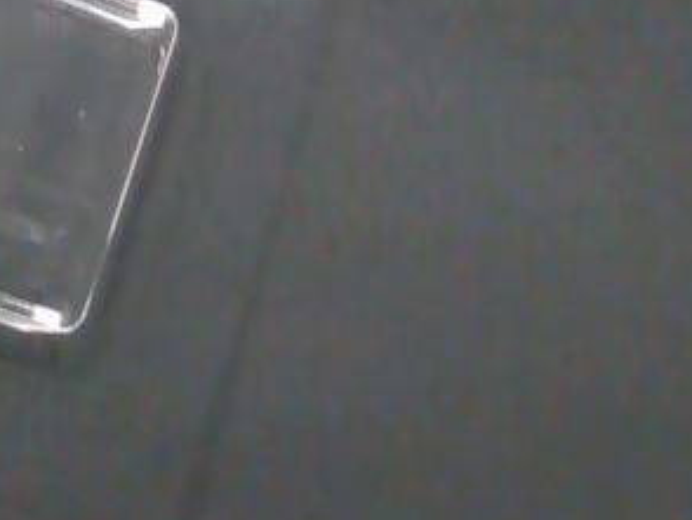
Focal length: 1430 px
From where the picture was taken, the spot at pixel (577, 321) is about forty-one centimetres away.
From where the picture was taken, the spot at pixel (95, 335) is about thirty-six centimetres away.
From where the picture was taken, the spot at pixel (24, 135) is about thirty-seven centimetres away.
From where the picture was taken, the spot at pixel (622, 205) is about forty-three centimetres away.
